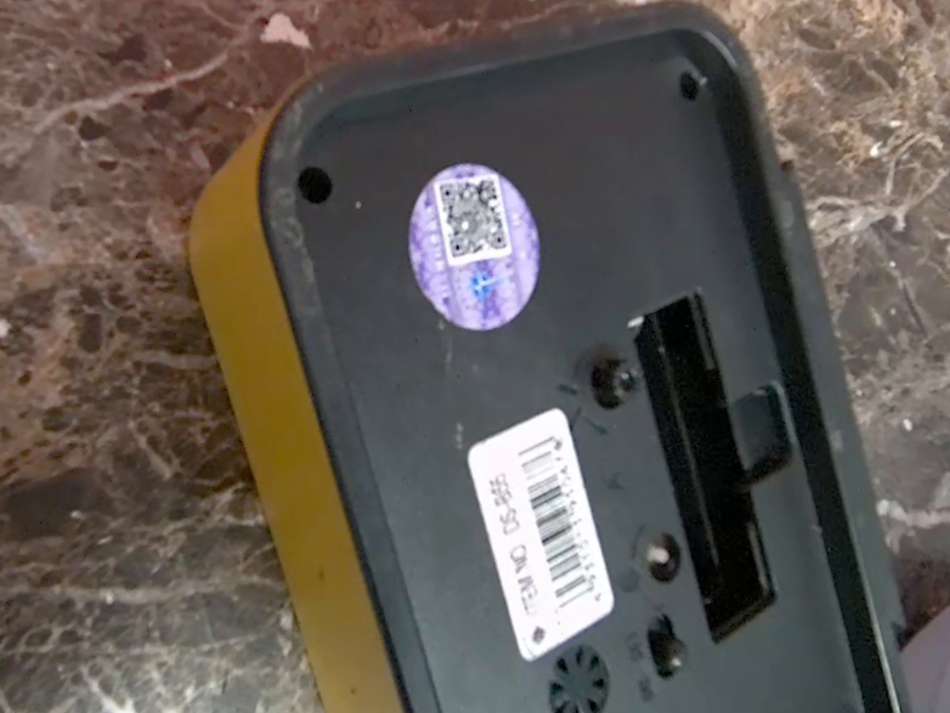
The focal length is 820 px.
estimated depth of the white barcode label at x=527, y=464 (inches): 4.9
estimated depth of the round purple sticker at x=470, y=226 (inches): 4.8
